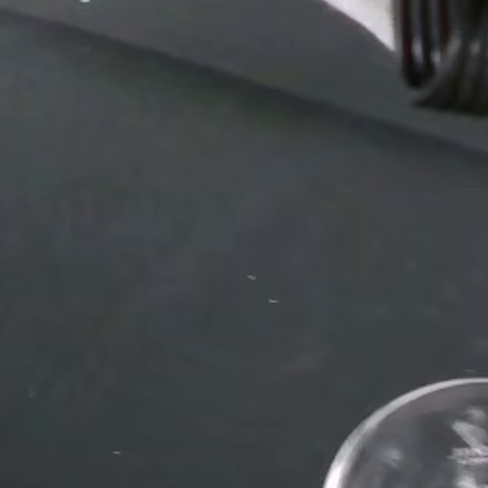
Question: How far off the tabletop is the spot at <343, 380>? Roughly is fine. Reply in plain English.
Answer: Its height is 0 in.

